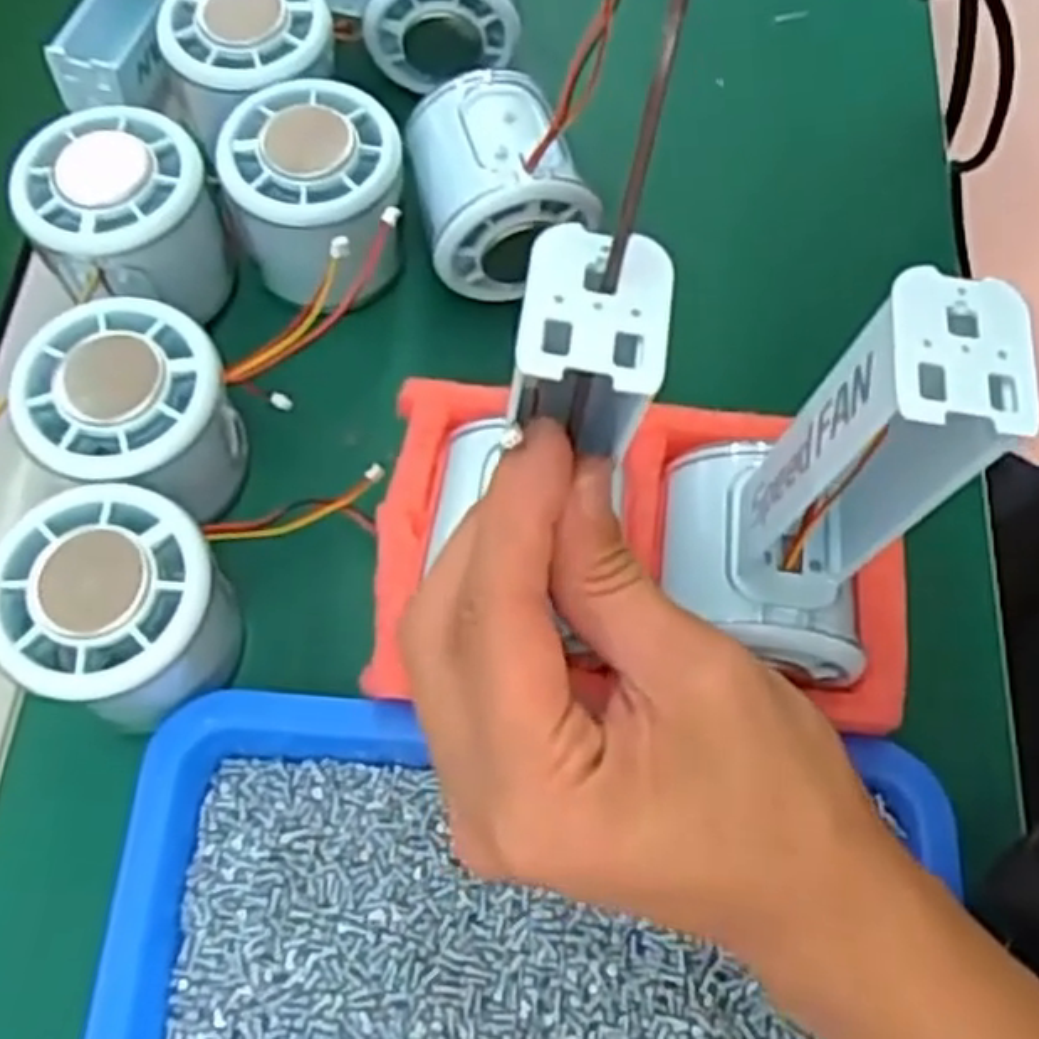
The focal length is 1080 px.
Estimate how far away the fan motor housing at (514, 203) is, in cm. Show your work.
Edges: (418, 103), (521, 297)
Actual span ≈ 7.4 cm
Apparent span = √((521 − 418)² + (297 − 103)²) = 220 px
Distance = focal length × actual span / apparent span = 1080 × 7.4 / 220 = 36.3 cm
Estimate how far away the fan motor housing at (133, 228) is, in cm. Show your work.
Edges: (12, 215), (220, 215)
Actual span ≈ 6.8 cm
Apparent span = 220 − 12 = 208 px
Distance = focal length × actual span / apparent span = 1080 × 6.8 / 208 = 35.3 cm
